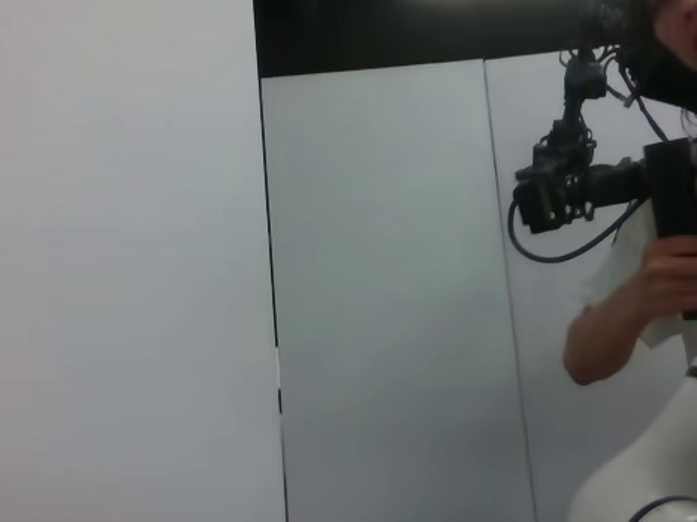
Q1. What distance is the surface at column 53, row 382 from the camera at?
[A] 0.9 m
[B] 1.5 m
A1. A

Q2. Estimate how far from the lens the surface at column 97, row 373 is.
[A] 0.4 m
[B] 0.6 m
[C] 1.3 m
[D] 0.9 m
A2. D

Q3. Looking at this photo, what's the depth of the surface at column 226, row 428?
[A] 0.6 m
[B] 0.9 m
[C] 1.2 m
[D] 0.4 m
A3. B

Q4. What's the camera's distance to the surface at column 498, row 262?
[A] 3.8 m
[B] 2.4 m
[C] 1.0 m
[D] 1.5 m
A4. D

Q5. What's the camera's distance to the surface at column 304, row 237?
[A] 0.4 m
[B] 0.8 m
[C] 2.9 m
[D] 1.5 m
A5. D

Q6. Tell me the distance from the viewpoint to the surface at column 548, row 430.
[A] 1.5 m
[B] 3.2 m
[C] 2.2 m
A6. A

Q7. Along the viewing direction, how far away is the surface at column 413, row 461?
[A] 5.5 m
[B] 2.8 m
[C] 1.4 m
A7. C

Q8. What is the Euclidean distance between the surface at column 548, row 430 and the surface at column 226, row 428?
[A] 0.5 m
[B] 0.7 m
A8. B

